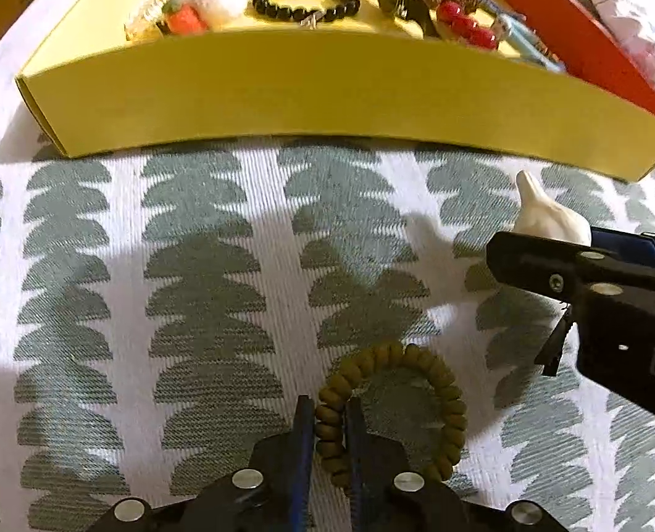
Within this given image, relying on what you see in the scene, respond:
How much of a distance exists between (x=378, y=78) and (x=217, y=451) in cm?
15.0

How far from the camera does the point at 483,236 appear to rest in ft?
0.529

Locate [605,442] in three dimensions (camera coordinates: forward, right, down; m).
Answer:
(0.132, 0.135, 0.080)

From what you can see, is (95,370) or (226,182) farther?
(226,182)

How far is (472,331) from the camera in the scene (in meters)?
0.145

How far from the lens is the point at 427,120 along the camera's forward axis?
0.156m

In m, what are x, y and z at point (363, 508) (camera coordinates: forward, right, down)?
(0.068, 0.008, 0.050)

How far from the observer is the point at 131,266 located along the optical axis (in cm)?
13.9

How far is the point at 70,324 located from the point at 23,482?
0.219 ft

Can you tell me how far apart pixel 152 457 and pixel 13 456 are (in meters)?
0.062

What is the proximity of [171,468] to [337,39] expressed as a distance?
0.526ft

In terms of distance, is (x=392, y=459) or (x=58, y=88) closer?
(x=392, y=459)

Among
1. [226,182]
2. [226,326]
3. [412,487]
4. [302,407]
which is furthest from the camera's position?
[226,182]

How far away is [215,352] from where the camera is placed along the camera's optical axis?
0.132 metres

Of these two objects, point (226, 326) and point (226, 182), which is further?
point (226, 182)

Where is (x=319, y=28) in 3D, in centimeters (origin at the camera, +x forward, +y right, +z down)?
(11.6, -0.3, -8.4)

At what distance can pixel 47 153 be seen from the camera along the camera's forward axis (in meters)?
0.150

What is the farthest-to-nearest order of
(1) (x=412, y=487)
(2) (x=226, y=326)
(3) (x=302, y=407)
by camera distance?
1. (2) (x=226, y=326)
2. (3) (x=302, y=407)
3. (1) (x=412, y=487)

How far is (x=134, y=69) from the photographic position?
0.385 feet

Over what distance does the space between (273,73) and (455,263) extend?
10.6cm

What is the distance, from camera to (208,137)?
15.8 cm

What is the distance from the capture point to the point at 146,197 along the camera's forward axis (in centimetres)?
15.2

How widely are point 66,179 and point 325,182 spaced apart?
12.3 centimetres
